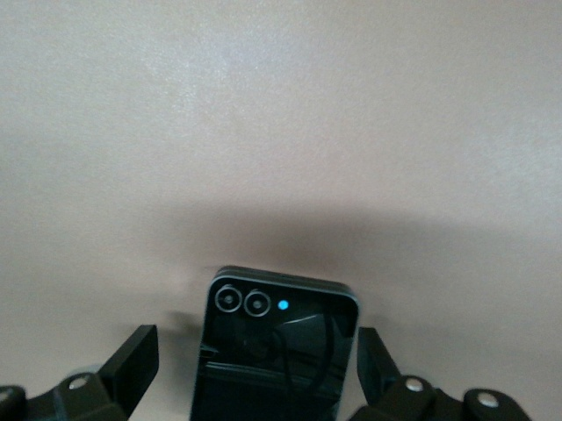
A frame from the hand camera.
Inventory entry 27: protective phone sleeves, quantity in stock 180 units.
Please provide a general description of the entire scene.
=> A black phone rests between two black gripper fingers at the bottom of the view, with its rear cameras visible. The background is a plain, pale surface with a soft shadow above the phone. No other items are apparent.
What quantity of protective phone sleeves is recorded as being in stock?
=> 180 units
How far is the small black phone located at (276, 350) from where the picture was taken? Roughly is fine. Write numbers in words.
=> sixteen centimetres
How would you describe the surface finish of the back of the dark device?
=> Smooth, glossy and reflective
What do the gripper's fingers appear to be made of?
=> The gripper's fingers appear to be made of black plastic with metal fasteners.
